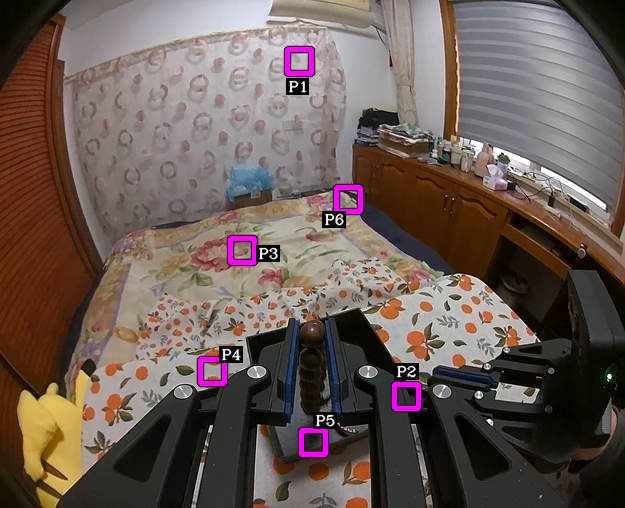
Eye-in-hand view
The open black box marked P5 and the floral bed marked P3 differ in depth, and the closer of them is the open black box.
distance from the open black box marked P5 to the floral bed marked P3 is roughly 35.4 inches
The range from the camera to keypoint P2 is 2.7 inches.
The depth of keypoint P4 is 9.9 inches.
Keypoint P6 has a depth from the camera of 54.0 inches.
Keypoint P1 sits 55.7 inches from the camera.
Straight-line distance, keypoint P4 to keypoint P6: 50.3 inches.
